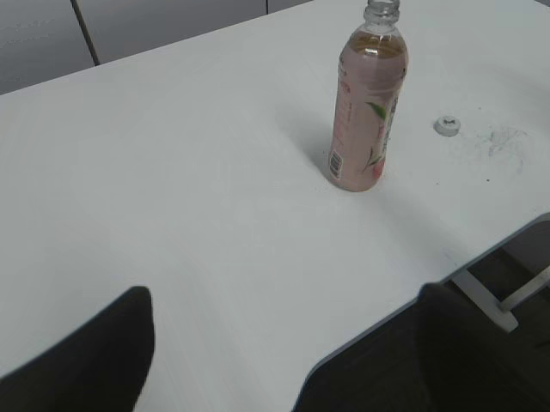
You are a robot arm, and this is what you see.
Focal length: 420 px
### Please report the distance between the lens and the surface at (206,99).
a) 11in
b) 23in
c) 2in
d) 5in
b

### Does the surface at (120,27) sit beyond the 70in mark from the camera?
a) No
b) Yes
a

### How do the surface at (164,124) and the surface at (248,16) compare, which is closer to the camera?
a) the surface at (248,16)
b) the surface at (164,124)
b

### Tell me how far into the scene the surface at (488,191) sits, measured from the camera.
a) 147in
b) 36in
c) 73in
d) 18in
d

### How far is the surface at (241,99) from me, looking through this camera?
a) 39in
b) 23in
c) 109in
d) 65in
b

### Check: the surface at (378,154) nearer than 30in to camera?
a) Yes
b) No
a

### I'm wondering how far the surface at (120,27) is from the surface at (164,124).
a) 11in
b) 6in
a

